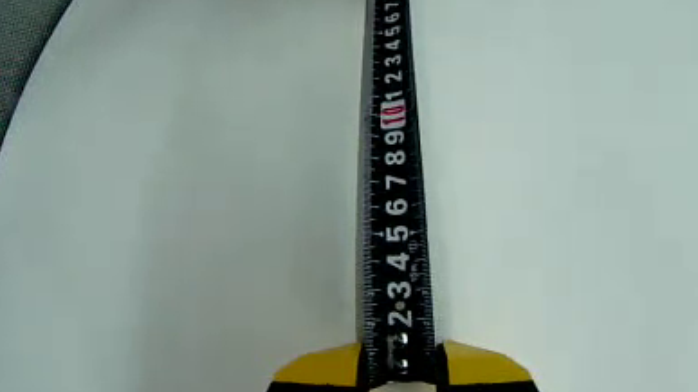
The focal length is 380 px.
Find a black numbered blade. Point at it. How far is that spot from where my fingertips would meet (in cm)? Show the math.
Where the fingertips would meet: pixel (416, 339), depth ≈ 12.5 cm
Black numbered blade: pixel (395, 255), depth ≈ 12.5 cm
Ahead = object depth - fingertip depth = 12.5 - 12.5 = 0.0 cm
Right of the fingertips ≈ -0.7 cm
Down from the fingertips ≈ -3.2 cm
Distance = sqrt(ahead^2 + right^2 + down^2) = sqrt(0.0^2 + (-0.7)^2 + (-3.2)^2) = 3.3 cm
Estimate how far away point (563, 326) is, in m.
0.131
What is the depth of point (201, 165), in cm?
15.4
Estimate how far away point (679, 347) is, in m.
0.124
